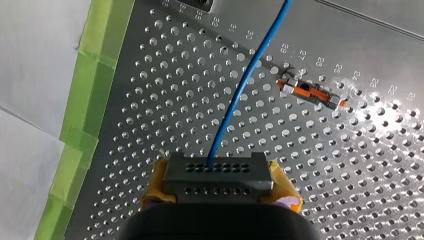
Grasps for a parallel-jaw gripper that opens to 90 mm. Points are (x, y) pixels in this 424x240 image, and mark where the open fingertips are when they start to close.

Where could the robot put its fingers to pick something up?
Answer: [[298, 111], [316, 66]]

